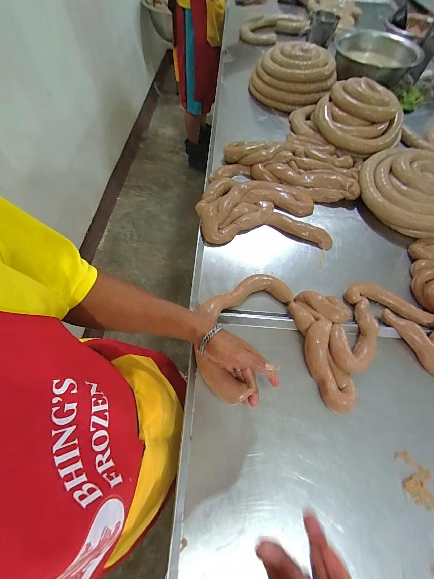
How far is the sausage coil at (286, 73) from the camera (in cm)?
85.0
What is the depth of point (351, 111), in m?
0.69
